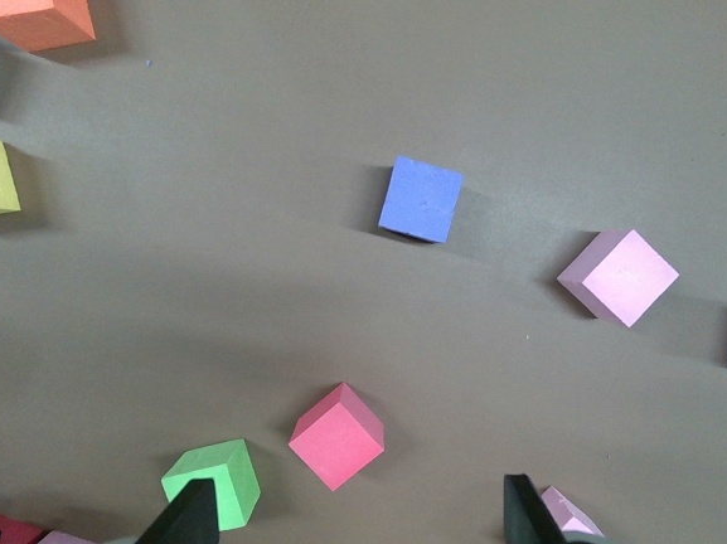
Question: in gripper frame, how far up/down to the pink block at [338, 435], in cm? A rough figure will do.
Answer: Down 8 cm.

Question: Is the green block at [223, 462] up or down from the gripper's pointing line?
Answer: Down.

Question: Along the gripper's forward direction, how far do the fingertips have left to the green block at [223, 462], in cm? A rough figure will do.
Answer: 25 cm.

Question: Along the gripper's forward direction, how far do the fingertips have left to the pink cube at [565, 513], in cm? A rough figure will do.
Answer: 27 cm.

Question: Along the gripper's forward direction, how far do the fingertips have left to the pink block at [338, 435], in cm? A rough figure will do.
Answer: 25 cm.

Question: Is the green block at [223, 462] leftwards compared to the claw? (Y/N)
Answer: Y.

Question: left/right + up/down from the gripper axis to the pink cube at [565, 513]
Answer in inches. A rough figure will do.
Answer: Right 7 in and down 7 in.

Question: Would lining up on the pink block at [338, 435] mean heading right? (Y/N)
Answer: N.

